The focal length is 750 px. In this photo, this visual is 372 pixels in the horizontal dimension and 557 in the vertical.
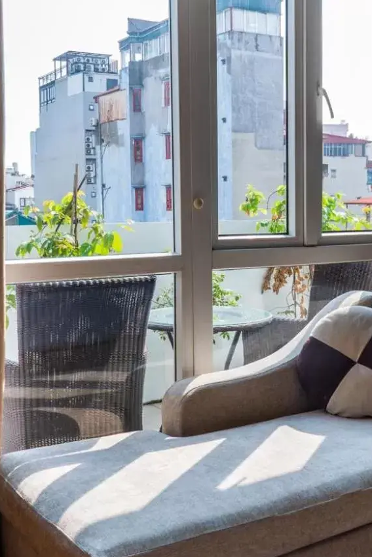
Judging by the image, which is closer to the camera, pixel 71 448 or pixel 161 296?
pixel 71 448

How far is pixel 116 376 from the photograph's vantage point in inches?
105

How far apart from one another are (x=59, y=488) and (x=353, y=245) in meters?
1.91

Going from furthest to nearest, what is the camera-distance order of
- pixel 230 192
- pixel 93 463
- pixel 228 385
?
pixel 230 192, pixel 228 385, pixel 93 463

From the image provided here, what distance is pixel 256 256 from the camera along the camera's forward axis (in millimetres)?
2992

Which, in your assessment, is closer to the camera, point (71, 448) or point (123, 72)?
point (71, 448)

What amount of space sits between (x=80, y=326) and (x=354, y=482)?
3.63 ft

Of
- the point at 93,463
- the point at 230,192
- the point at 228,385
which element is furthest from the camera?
the point at 230,192

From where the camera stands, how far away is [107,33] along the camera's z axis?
106 inches

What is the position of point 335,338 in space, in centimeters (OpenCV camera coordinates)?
(52, 21, 255)

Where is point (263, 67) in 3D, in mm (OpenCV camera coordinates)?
(312, -841, 3038)

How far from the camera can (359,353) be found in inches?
98.0

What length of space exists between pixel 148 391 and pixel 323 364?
67cm

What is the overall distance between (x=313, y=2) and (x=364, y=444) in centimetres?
187

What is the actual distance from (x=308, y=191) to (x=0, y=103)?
142 centimetres

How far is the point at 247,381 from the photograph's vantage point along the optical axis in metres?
2.50

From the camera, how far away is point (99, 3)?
2.67m

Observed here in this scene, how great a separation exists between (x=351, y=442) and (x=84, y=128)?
1384 millimetres

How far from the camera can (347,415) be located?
249cm

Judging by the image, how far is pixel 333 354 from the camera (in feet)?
8.32

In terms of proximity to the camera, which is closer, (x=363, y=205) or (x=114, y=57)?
(x=114, y=57)

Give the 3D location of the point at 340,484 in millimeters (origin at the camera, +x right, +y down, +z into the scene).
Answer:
(404, 536, 1905)

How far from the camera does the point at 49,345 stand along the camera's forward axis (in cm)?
253
